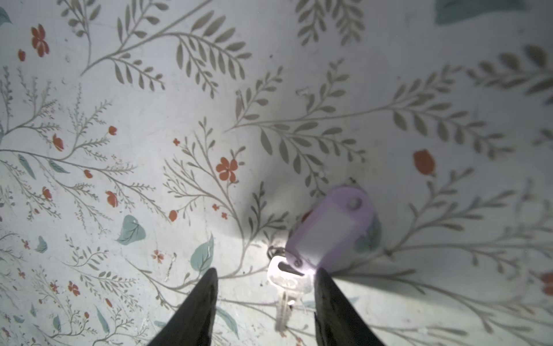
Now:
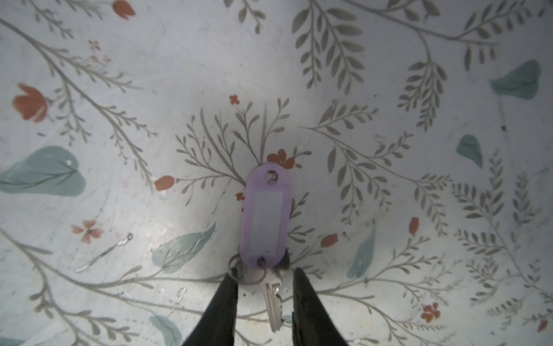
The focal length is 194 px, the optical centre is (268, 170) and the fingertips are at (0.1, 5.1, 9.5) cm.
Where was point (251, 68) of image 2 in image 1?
[173, 114]
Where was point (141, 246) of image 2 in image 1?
[182, 259]
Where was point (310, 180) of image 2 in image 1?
[257, 170]
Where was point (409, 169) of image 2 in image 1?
[365, 100]
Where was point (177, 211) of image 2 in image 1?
[187, 231]
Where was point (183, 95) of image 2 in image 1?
[154, 157]
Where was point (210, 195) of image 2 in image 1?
[198, 213]
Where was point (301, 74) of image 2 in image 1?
[202, 92]
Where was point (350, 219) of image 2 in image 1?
[320, 189]
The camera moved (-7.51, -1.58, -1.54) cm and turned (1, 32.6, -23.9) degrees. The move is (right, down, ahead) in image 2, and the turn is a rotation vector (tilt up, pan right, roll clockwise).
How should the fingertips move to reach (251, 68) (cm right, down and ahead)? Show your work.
In image 1: (173, 114)
Lens distortion: small
Without the rotation = (173, 114) rotated by (-1, -32.6, 23.9) degrees = (24, -1)
Parallax in x = 24 - 251 = -227 px
Pixels from centre = 24 - 268 = -244 px
Depth = (focal length × move right - pixels from centre × move ahead) / parallax = (194 × (-7.51) - (-244) × (-1.54)) / (-227) = (-1456.94 - 375.76) / (-227) = -1832.7 / (-227) = 8.1 cm
Right of the camera ≈ -0.7 cm
Down from the camera ≈ -4.0 cm
Offset = (right, down, depth) - fingertips = (-0.7, -4.0, 8.1) - (0.1, 5.1, 9.5) = (-0.8, -9.1, -1.4) cm
Would the fingertips close on that exact spot? no
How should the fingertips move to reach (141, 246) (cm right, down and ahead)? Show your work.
In image 1: (182, 259)
Lens distortion: small
Without the rotation = (182, 259) rotated by (-1, -32.6, 23.9) degrees = (-95, 223)
Parallax in x = -95 - 141 = -236 px
Pixels from centre = -95 - 268 = -363 px
Depth = (focal length × move right - pixels from centre × move ahead) / parallax = (194 × (-7.51) - (-363) × (-1.54)) / (-236) = (-1456.94 - 559.02) / (-236) = -2015.96 / (-236) = 8.5 cm
Right of the camera ≈ -5.6 cm
Down from the camera ≈ 3.1 cm
Offset = (right, down, depth) - fingertips = (-5.6, 3.1, 8.5) - (0.1, 5.1, 9.5) = (-5.7, -2.0, -1.0) cm
Would the fingertips close on that exact spot? no
